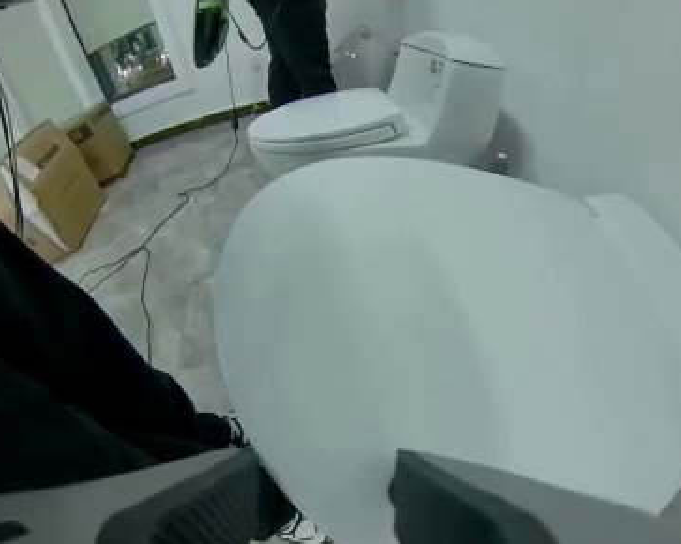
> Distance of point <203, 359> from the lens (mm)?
790 millimetres
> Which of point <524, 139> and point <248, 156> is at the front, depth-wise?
point <524, 139>
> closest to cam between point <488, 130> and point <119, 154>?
point <488, 130>
